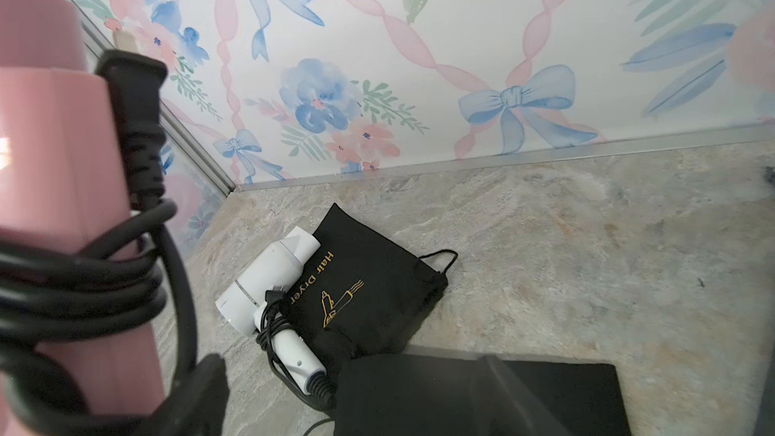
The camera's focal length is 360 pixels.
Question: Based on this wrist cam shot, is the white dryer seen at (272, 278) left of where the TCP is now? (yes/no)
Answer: yes

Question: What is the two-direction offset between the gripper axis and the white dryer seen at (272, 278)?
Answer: left by 0.122 m; down by 0.273 m

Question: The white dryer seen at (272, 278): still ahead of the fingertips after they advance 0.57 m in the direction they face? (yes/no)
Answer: no

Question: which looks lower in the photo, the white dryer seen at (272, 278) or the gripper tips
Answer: the gripper tips

